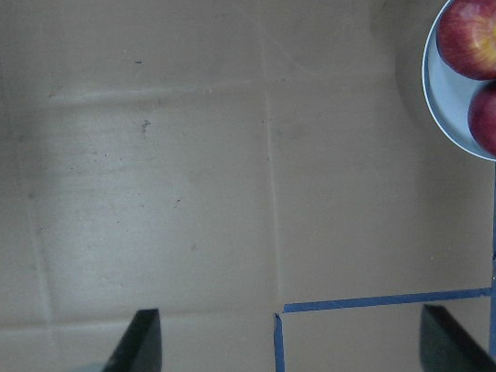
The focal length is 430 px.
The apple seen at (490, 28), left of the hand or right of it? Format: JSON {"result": "right"}
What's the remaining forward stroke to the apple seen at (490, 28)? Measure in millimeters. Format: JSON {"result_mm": 193}
